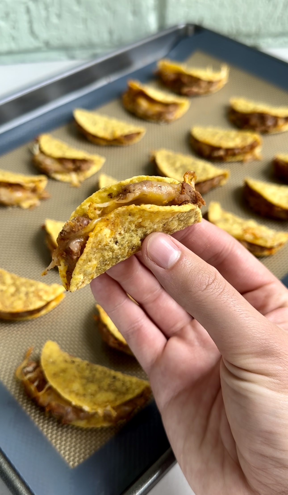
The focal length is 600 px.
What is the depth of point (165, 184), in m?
0.247
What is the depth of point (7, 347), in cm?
31.9
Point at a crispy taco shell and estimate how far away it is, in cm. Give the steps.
Pixel: (122, 224)
Edge pixels: (48, 267), (194, 181)
Apparent size = √((194 − 48)² + (267 − 181)²) = 169 px
Actual size ≈ 6.8 cm
Depth = focal length × actual size / apparent size = 600 × 6.8 / 169 = 24.1 cm
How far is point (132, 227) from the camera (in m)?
0.242
